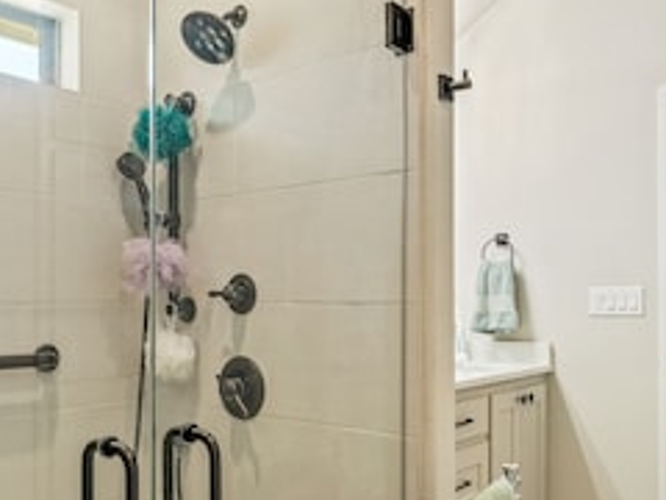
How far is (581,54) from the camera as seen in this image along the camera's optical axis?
342 cm

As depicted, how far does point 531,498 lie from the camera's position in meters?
3.13

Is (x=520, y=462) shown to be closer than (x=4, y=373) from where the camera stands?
No

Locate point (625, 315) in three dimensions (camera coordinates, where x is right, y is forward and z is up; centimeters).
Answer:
(120, 320, -29)

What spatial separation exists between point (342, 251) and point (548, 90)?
6.79 ft

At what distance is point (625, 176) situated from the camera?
325 centimetres

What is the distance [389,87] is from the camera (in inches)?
69.9

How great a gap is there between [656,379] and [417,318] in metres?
1.84

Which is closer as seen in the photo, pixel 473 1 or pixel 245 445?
pixel 245 445

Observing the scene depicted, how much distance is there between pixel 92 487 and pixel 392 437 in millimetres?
803

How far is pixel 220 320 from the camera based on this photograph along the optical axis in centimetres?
188

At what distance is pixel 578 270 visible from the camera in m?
3.33

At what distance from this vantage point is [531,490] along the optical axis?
313 cm

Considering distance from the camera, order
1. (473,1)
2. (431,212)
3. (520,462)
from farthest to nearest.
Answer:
(473,1), (520,462), (431,212)

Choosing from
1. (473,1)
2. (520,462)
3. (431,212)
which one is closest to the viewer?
(431,212)

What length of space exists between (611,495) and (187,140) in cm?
239

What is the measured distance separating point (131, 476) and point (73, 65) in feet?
3.58

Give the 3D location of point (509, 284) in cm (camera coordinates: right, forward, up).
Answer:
(78, 345, -17)

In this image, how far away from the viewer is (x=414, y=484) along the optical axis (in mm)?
1680

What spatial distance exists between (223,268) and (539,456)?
1.97 meters

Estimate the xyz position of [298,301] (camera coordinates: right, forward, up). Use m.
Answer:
(-0.09, 1.82, -0.13)

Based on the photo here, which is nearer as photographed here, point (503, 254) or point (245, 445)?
point (245, 445)

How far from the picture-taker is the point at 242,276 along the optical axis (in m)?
1.87
